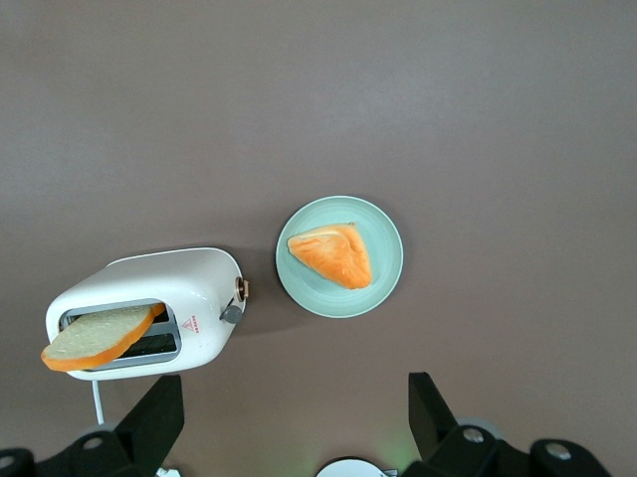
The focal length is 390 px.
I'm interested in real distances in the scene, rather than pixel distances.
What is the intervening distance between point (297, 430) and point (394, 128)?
55.3 cm

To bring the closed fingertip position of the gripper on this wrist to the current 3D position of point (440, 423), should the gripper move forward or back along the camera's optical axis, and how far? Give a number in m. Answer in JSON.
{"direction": "back", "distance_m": 0.051}

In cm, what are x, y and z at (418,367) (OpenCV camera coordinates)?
(16.7, 22.3, 66.6)

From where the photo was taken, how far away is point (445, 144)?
1.913 feet

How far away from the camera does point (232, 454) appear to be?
70.8cm

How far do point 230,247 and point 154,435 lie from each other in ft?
1.691

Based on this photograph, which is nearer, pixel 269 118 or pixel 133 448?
pixel 133 448

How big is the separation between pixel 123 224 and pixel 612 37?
78.7 centimetres

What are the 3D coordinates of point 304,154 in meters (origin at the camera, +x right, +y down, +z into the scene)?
(-0.029, -0.130, 0.587)

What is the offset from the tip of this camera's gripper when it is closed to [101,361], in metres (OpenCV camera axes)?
(-0.231, 0.079, 0.257)

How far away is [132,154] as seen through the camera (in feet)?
1.929

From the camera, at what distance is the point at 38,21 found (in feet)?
1.794

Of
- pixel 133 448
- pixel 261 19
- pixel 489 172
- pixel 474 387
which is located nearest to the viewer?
pixel 133 448

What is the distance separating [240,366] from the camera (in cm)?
66.7

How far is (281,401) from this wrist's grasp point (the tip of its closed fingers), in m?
0.583

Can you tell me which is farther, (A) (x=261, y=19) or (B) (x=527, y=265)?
(B) (x=527, y=265)

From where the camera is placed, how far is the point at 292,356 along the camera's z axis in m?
0.663

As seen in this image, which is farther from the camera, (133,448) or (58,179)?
(58,179)

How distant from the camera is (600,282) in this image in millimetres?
631

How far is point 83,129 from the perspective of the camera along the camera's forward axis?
580 millimetres

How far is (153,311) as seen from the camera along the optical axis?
488 mm

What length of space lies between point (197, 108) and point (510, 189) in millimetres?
496

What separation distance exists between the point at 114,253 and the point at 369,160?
437mm

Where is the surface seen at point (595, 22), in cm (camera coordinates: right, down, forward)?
(39.1, -31.1, 54.5)

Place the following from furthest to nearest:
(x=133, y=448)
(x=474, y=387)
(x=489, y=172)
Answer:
(x=474, y=387)
(x=489, y=172)
(x=133, y=448)

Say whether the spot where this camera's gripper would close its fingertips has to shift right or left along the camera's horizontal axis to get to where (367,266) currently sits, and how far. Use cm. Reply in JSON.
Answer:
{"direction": "right", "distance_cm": 8.0}

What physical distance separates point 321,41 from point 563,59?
0.355 meters
